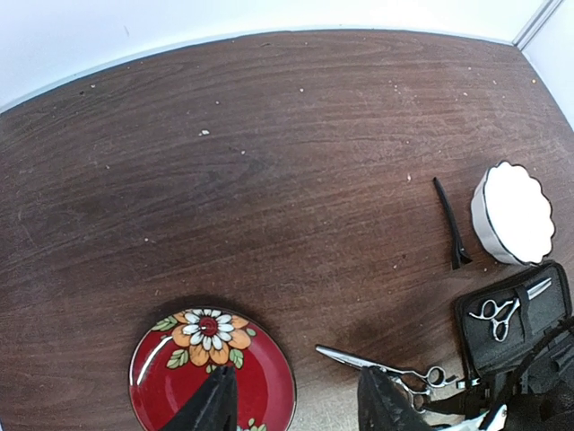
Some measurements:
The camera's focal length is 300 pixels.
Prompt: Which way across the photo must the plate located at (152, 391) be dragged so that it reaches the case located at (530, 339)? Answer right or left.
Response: right

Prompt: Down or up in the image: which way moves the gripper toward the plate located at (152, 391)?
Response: down

